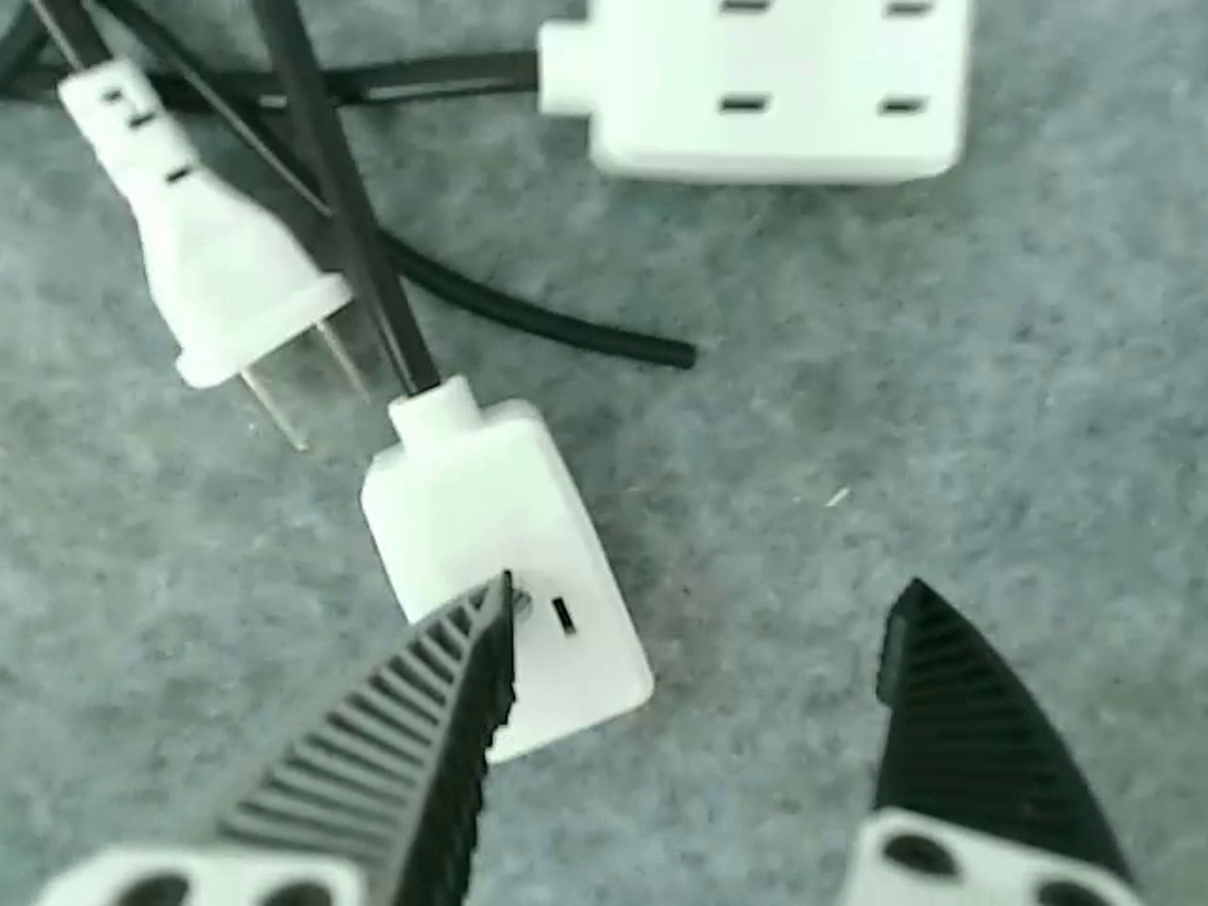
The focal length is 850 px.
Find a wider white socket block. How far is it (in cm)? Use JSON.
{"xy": [755, 78], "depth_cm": 11.2}
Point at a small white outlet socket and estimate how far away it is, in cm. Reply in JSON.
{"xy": [495, 538], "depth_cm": 12.5}
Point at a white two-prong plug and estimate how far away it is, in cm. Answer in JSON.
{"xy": [214, 265], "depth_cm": 11.2}
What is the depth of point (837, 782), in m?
0.161
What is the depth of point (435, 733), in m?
0.091
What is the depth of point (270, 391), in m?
0.130
